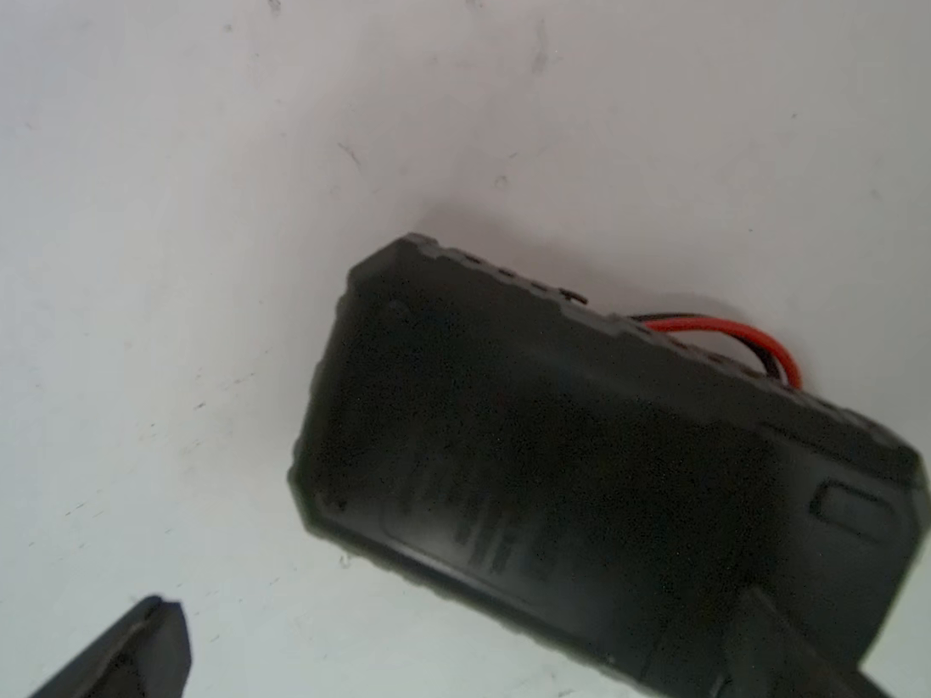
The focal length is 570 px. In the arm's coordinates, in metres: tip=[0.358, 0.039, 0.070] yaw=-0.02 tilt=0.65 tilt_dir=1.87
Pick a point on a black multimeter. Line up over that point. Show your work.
Black multimeter: at (560, 466)
Where the gripper would land: (485, 575)
Gap right in the picture ≈ 0.016 m
Gap up in the picture ≈ 0.021 m
Picture right, in the arm's axes = (cos(yaw), sin(yaw)) = (cos(-0.02), sin(-0.02)) = (1.000, -0.020)
Picture up, in the arm's axes = (-sin(yaw), cos(yaw)) = (0.020, 1.000)
Move = gap right * picture right + gap up * picture up = 0.016 * (1.000, -0.020) + 0.021 * (0.020, 1.000) = (0.016, 0.021) m
New position = tip + move = (0.358, 0.039) + (0.016, 0.021) = (0.374, 0.060) m
Distance to move = sqrt(0.016^2 + 0.021^2) = 0.026 m
Lined up to begin with (within 0.02 m)? 0.026 >= 0.02, so no
